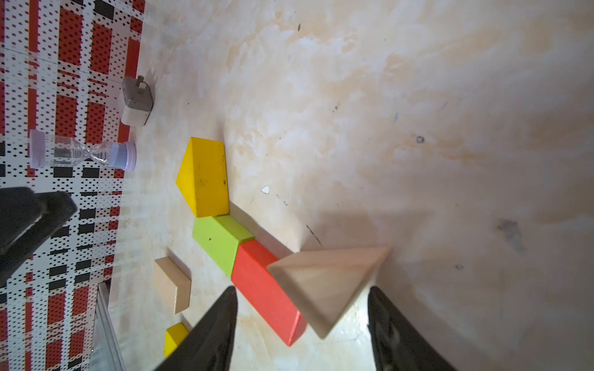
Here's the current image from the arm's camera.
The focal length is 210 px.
the red-orange brick seen at 267,289 lateral offset from jaws (centimetres)	left: 2
distance, fingertips to the lime brick seen at 221,240 (centimetres)	8
lateral move to align with the yellow wedge (centimetres)	left: 7
the yellow wedge vert. offset from the gripper axis, wrist cam (centimetres)	up: 2
fingertip approach offset of the yellow wedge (centimetres)	8
